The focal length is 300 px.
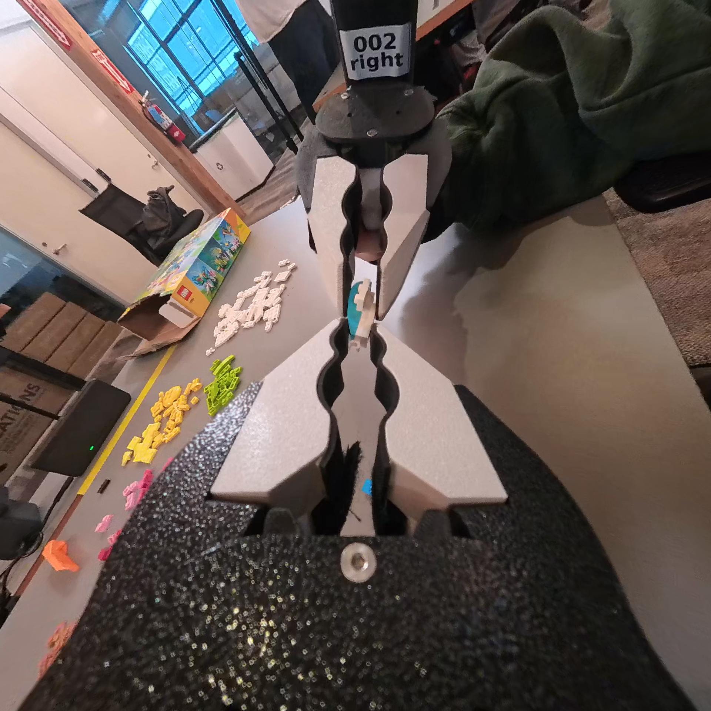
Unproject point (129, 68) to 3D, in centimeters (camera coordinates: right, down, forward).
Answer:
(-293.6, -373.6, 388.0)

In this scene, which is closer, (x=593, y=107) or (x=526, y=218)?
(x=593, y=107)

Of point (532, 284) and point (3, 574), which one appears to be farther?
point (3, 574)

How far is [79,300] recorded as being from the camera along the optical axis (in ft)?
10.68

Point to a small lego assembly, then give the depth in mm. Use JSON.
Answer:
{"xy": [361, 307], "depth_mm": 144}

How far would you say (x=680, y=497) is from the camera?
12.3 cm

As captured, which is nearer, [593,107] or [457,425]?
[457,425]

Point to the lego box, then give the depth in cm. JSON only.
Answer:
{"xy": [200, 269], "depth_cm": 53.3}

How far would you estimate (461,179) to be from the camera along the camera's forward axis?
236mm

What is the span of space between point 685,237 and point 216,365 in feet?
4.19

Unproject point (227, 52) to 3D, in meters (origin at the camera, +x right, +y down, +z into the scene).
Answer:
(-1.741, -4.137, 4.071)

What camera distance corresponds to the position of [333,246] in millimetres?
156

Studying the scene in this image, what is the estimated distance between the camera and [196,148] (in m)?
3.83

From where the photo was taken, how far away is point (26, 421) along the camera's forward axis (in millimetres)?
2802

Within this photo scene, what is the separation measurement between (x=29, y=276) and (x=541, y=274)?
438.6 centimetres

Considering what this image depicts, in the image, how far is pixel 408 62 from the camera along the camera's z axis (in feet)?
0.59

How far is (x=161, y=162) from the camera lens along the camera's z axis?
425.0 cm

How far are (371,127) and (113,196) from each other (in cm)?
348.9

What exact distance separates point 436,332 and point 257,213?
373.6 cm

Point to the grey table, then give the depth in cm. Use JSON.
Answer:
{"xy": [538, 346], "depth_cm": 19.0}
